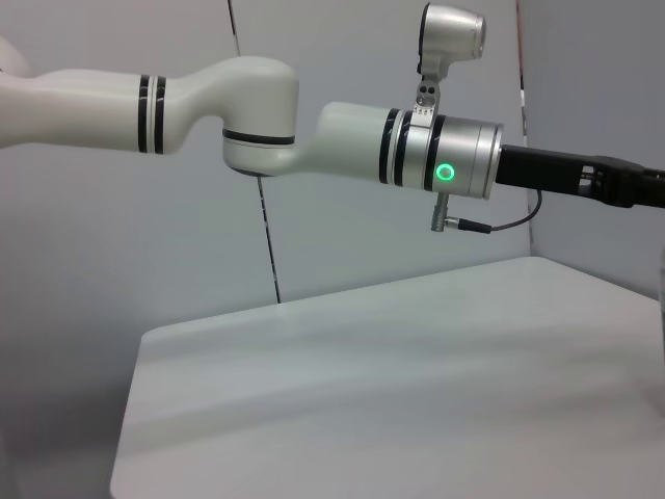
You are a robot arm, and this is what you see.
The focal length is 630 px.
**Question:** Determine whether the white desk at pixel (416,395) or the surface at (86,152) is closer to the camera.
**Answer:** the white desk at pixel (416,395)

